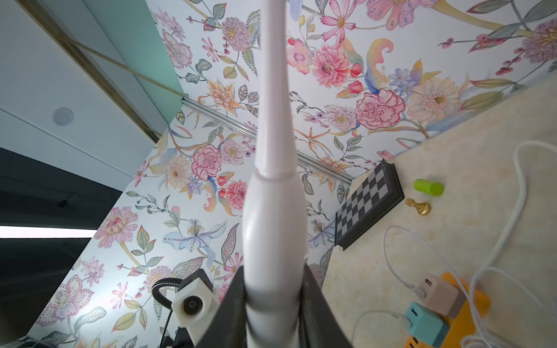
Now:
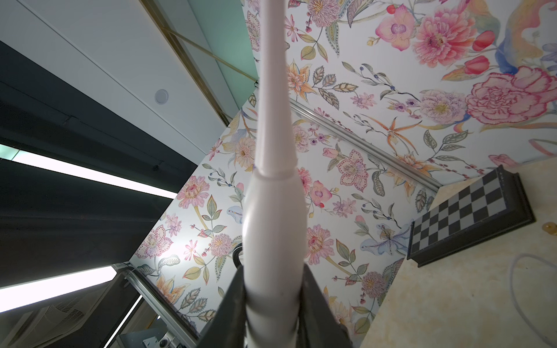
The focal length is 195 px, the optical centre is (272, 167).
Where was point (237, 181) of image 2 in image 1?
[171, 205]
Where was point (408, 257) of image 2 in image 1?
[335, 243]
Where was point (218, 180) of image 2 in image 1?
[149, 207]
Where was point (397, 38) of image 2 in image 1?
[300, 64]
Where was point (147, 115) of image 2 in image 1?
[42, 141]
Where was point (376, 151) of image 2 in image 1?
[303, 156]
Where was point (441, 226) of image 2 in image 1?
[353, 212]
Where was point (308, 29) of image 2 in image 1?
[226, 51]
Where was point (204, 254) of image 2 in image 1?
[138, 295]
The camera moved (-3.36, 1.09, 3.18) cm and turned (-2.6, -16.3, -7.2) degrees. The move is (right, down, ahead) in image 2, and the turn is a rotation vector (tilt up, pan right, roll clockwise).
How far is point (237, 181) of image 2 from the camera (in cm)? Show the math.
Same point in image 1: (171, 205)
Lens distortion: small
With the camera's turn undone = (171, 205) rotated by (2.6, 16.3, 7.2) degrees = (231, 184)
Parallax in x = 231 - 237 = -6 px, too small to triangulate
Depth by eye ≈ 93.1 cm
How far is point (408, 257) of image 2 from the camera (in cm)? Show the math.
Same point in image 1: (335, 243)
Lens distortion: small, but non-square pixels can throw off triangulation
Depth by eye ≈ 63.0 cm
